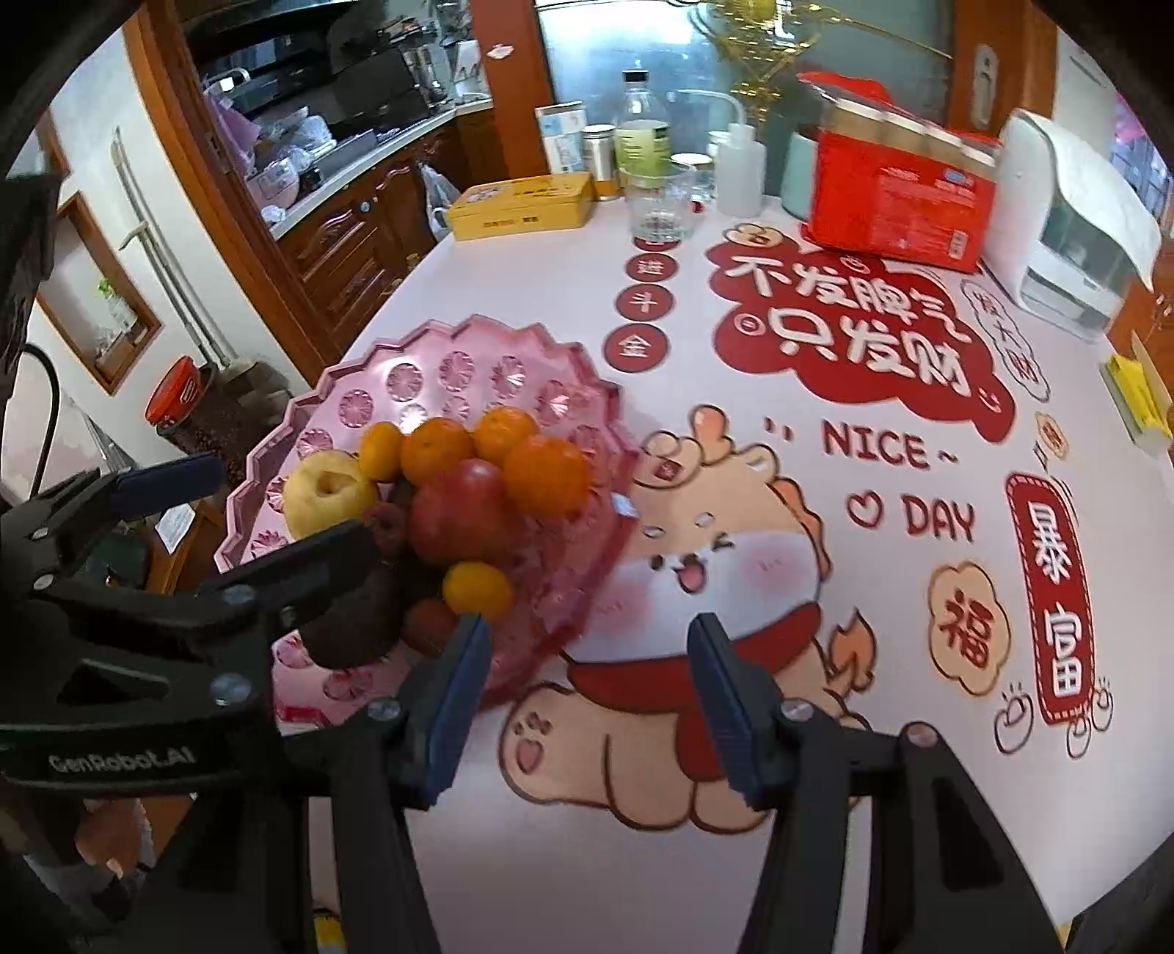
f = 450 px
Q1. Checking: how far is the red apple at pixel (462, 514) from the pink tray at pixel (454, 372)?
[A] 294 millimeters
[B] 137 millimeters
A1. B

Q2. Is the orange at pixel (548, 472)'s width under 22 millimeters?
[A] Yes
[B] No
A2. B

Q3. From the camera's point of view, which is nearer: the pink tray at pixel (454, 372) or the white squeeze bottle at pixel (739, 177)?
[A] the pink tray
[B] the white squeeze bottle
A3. A

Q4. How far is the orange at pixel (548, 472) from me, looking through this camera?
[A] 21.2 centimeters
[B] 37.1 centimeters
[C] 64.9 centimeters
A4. A

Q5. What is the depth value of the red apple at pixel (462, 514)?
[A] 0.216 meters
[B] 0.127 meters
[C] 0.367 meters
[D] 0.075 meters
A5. A

